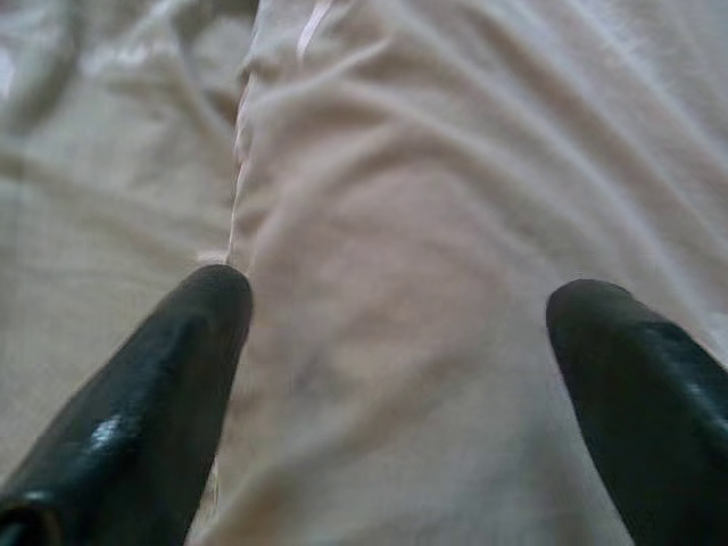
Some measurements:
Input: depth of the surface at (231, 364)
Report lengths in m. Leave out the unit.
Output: 0.086
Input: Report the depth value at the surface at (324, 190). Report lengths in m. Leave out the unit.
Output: 0.140
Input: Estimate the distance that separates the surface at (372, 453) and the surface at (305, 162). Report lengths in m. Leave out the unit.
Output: 0.092
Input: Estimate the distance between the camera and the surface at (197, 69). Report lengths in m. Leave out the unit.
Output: 0.214
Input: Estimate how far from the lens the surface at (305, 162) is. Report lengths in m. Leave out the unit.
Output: 0.151
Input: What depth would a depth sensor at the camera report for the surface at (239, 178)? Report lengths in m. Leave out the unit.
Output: 0.200
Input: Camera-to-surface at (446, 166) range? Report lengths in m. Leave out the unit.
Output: 0.132
